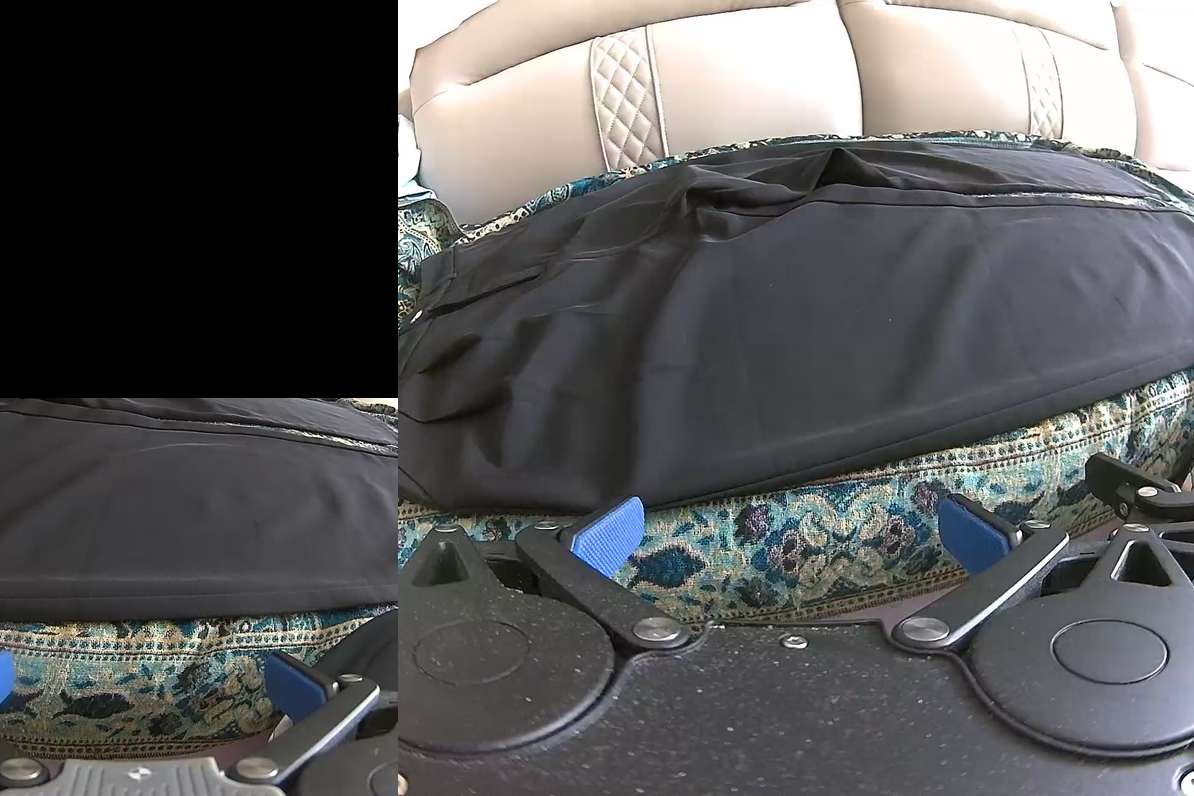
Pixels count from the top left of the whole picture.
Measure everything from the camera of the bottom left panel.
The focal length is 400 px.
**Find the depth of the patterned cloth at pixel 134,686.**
215 millimetres.

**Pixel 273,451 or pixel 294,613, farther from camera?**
Pixel 273,451.

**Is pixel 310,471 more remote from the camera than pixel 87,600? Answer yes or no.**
Yes.

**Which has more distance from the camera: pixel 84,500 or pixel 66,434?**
Pixel 66,434.

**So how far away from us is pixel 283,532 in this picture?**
290 millimetres.

